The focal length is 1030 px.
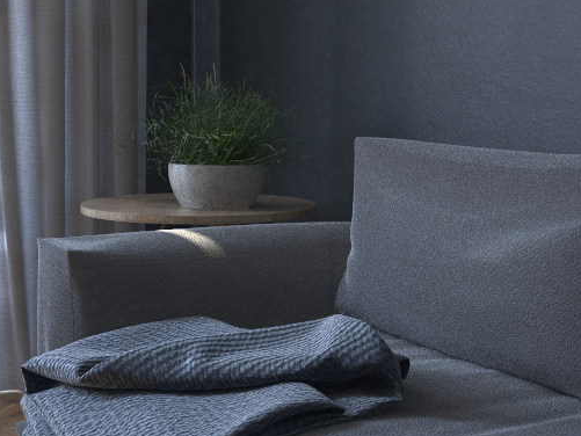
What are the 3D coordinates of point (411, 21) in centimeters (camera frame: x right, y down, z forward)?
(29, -47, 246)

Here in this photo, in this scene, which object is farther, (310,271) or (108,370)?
(310,271)

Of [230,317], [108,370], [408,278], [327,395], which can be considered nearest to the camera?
[327,395]

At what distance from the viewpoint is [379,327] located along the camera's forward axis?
2.00 meters

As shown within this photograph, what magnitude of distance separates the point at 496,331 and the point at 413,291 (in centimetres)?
22

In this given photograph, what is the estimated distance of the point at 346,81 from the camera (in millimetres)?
2708

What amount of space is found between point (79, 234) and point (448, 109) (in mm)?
1311

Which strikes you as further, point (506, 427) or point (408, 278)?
point (408, 278)

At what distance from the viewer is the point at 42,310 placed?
204 centimetres

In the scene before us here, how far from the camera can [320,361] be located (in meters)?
1.53

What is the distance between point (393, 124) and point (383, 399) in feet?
3.82

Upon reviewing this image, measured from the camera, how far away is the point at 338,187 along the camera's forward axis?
2.77 meters

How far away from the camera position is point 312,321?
173 centimetres

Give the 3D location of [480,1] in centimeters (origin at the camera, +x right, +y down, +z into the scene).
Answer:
(42, -48, 224)

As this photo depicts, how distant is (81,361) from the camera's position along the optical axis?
171 cm

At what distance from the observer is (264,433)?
4.68ft

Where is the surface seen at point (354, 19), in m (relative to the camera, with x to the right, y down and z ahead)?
(0.17, -0.52, 2.66)

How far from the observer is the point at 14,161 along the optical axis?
9.83 feet

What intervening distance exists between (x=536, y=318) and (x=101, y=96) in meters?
1.92

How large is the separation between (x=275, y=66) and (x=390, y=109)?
584 mm

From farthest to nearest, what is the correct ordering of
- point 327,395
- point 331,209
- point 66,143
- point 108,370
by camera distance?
1. point 66,143
2. point 331,209
3. point 108,370
4. point 327,395

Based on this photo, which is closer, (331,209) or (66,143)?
(331,209)

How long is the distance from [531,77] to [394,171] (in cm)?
39
